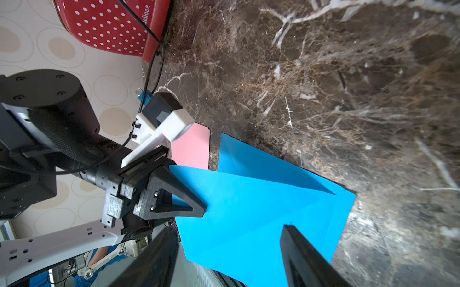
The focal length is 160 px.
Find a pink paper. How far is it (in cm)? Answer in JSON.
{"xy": [189, 147], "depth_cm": 38.0}
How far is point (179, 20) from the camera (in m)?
0.343
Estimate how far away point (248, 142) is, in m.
0.238
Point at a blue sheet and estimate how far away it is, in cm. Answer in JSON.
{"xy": [261, 193], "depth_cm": 16.9}
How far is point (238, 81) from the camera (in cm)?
23.9
